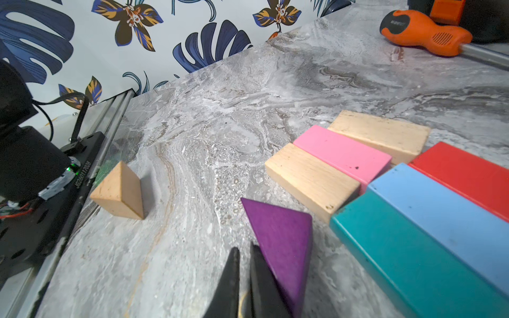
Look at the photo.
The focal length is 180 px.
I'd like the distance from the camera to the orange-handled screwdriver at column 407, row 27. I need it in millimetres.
220 millimetres
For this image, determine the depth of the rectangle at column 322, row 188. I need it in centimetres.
11.1 centimetres
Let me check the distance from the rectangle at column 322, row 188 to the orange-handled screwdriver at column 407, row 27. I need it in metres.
0.251 metres
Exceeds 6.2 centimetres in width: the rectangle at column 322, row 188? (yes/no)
no
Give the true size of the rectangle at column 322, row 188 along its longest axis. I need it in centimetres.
5.7 centimetres
